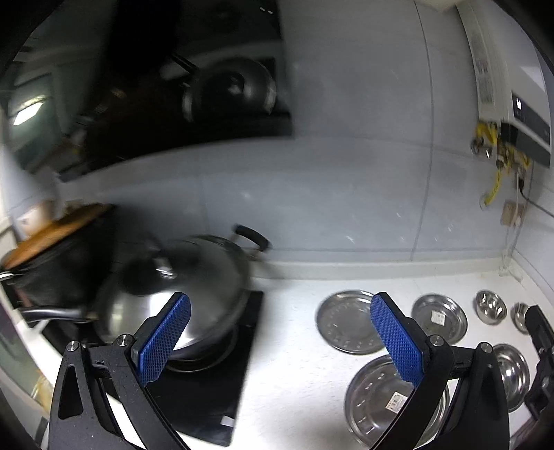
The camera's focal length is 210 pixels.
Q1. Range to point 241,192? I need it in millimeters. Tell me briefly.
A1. Depth: 542 millimeters.

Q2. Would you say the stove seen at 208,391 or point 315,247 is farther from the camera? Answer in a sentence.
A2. Point 315,247 sits farther back.

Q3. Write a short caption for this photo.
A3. Robot grippers reach over a kitchen counter set with cookware and shiny dishes.

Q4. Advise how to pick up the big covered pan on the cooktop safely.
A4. Grip its handles and keep it level

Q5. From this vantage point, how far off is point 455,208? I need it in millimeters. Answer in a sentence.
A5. The camera is 489 millimeters from point 455,208.

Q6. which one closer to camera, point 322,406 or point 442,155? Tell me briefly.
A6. Point 322,406, by the look of it.

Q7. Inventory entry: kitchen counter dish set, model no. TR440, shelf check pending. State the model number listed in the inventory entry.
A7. TR440

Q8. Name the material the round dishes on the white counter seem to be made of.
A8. Shiny metal, likely stainless steel

